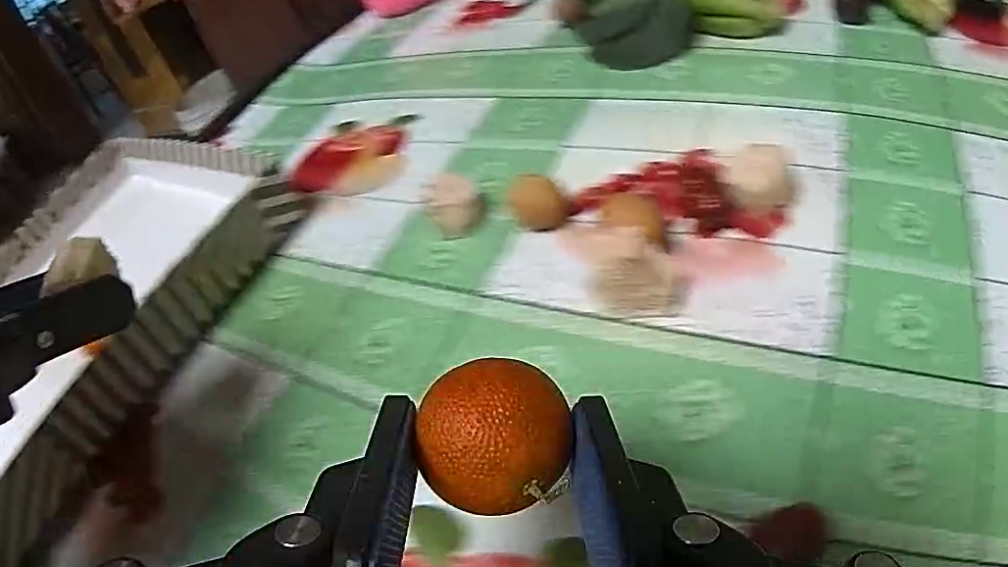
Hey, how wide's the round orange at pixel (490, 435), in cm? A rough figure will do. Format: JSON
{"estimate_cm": 3}
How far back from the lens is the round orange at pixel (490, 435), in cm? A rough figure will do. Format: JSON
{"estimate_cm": 11}
